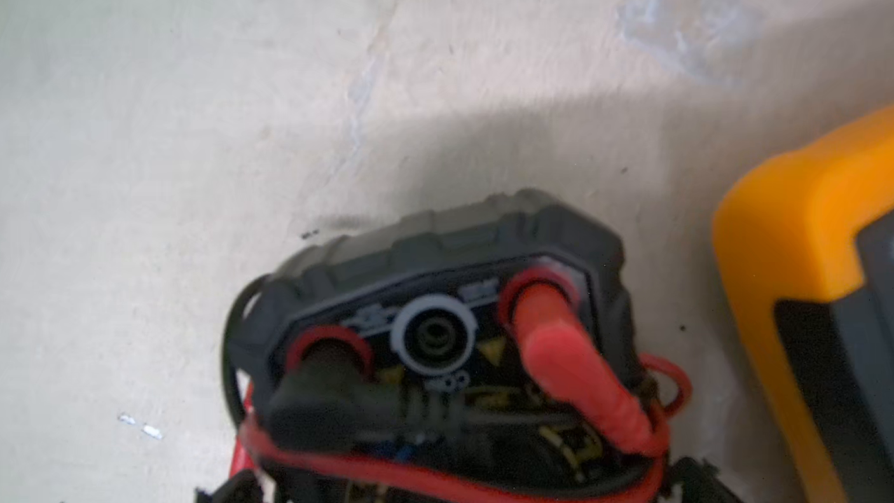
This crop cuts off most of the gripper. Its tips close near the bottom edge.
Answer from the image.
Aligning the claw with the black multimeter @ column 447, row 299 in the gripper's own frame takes 0 cm to the left and 5 cm up.
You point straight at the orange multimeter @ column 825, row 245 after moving 5 cm to the right and 6 cm up.
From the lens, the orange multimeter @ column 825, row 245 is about 6 cm away.
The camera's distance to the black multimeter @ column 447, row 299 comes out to 7 cm.
